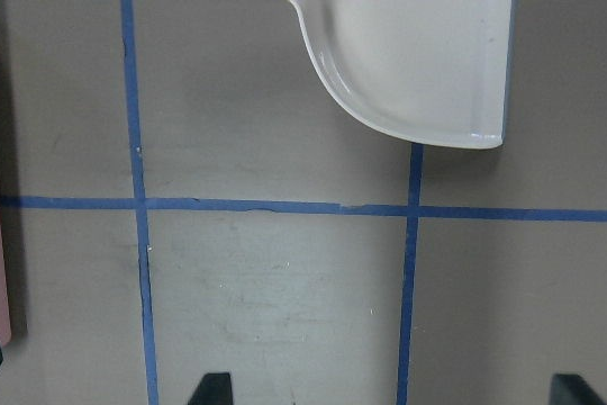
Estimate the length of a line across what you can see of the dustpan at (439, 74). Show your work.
Physical size ≈ 14.8 cm
Endpoints: (318, 74), (506, 74)
Size in the image = 506 − 318 = 188 px
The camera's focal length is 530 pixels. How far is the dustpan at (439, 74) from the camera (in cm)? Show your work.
Distance from the camera = focal length × physical size ÷ size in the image = 530 × 14.8 ÷ 188 = 41.7 cm
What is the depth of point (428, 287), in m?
0.454
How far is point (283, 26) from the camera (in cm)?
41.0
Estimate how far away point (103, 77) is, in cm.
41.1
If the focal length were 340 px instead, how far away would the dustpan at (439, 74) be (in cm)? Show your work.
Distance from the camera = focal length × physical size ÷ size in the image = 340 × 14.8 ÷ 188 = 26.8 cm
